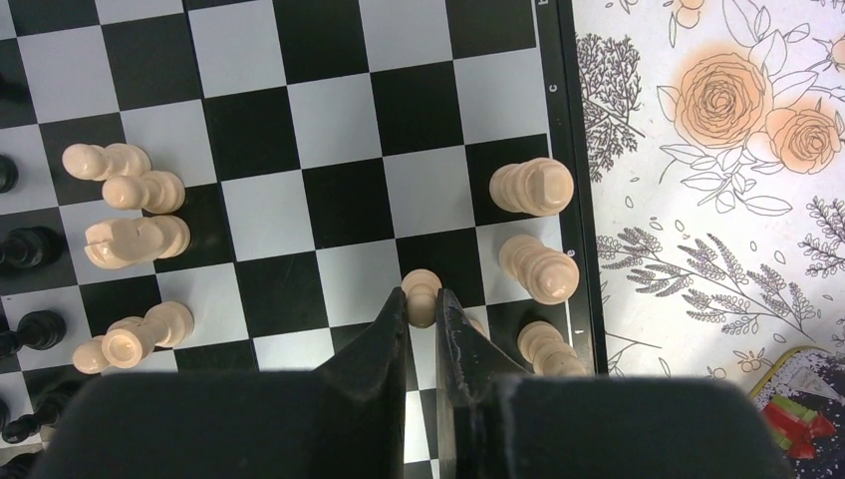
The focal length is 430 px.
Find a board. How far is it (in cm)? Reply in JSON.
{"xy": [336, 114], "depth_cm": 16.2}
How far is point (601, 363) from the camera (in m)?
0.176
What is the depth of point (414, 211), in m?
0.167
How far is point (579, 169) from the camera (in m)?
0.166
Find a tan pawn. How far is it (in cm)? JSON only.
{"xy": [541, 266], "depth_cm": 12.4}
